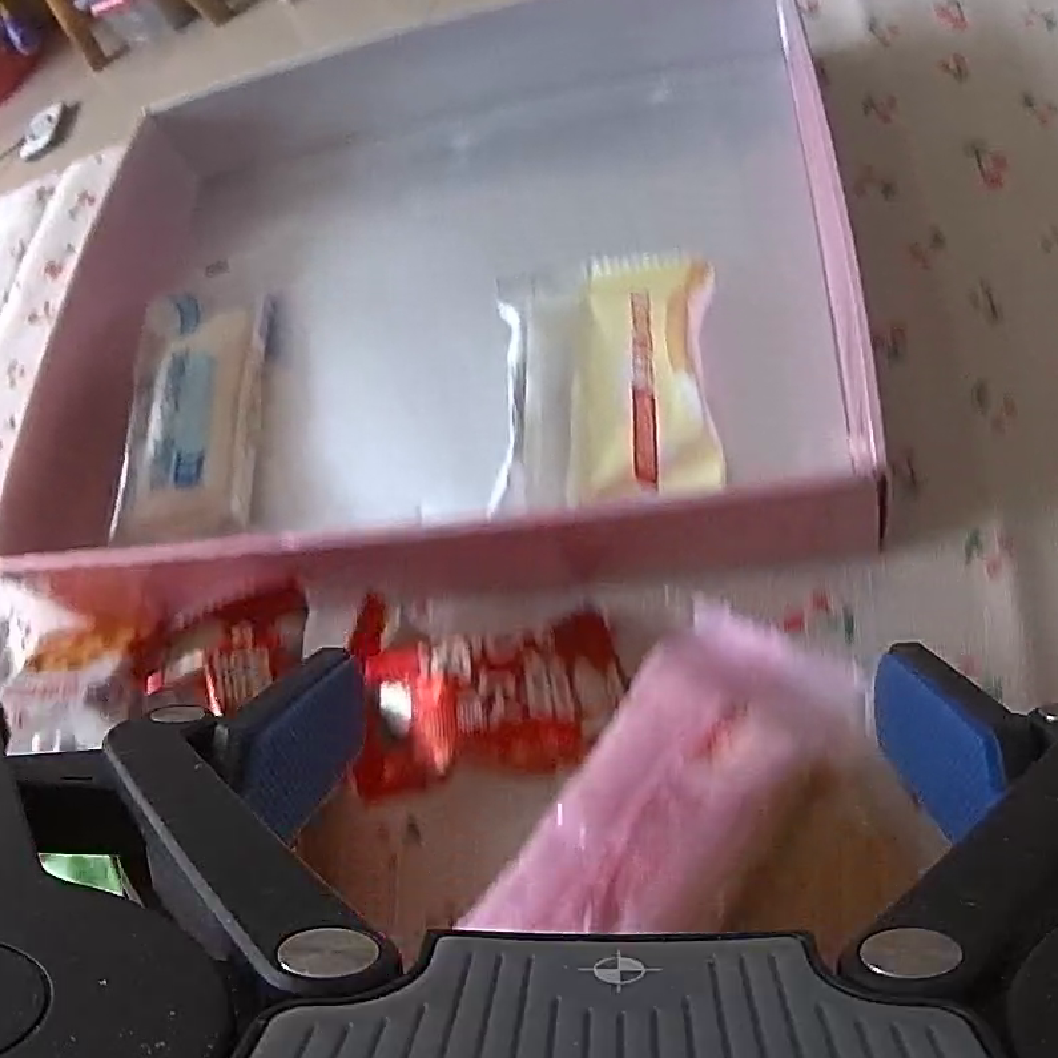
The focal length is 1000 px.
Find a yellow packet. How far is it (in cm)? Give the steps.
Position in the image: (638, 414)
Opposite edges: (572, 383), (699, 375)
Span in the image = √((699 − 572)² + (383 − 375)²) = 127 px
True span ≈ 3.4 cm
Depth = focal length × true span ÷ span in the image = 1000 × 3.4 ÷ 127 = 26.8 cm
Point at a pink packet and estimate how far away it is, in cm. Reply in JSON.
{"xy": [660, 829], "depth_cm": 17.3}
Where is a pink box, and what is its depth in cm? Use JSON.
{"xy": [371, 186], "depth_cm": 35.5}
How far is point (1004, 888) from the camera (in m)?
0.062
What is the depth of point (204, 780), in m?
0.079
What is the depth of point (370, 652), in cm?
22.1
